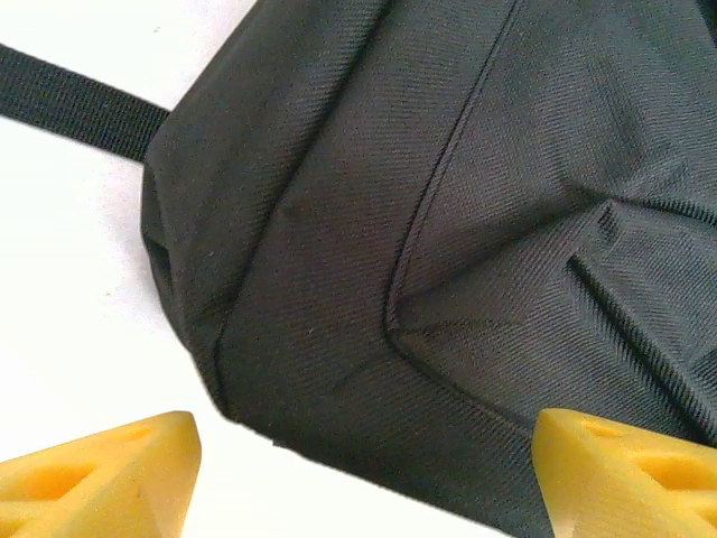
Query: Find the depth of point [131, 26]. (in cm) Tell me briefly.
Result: Point [131, 26] appears at a camera distance of 17.7 centimetres.
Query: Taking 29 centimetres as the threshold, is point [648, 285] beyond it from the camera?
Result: No.
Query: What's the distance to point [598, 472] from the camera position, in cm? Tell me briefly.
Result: The z-distance from the camera to point [598, 472] is 7.0 centimetres.
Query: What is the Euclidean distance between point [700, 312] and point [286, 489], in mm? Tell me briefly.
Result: Between point [700, 312] and point [286, 489], the distance is 172 millimetres.
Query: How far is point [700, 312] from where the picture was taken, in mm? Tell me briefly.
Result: Measured from the camera, point [700, 312] is 137 millimetres away.
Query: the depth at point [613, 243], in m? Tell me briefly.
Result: From where the picture was taken, point [613, 243] is about 0.129 metres away.
